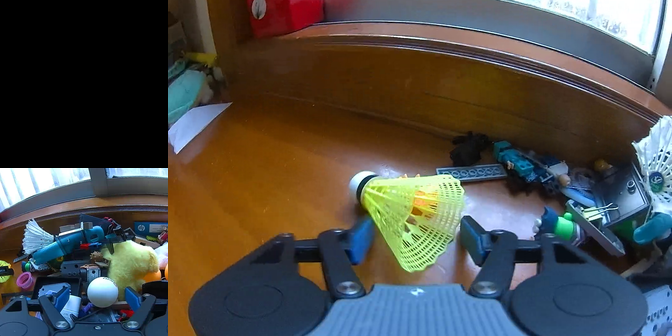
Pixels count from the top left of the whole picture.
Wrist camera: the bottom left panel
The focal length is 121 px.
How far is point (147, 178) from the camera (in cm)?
23.7
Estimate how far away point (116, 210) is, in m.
0.225
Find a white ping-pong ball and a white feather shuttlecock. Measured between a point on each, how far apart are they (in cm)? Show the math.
White ping-pong ball: at (102, 294), depth ≈ 14.2 cm
White feather shuttlecock: at (36, 238), depth ≈ 20.7 cm
Gap across the image ≈ 14.6 cm
Depth gap = 20.7 - 14.2 = 6.5 cm
Straight-line distance = √(gap across the image² + depth gap²) = √(14.6² + 6.5²) = 16.0 cm
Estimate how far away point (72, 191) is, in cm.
33.4
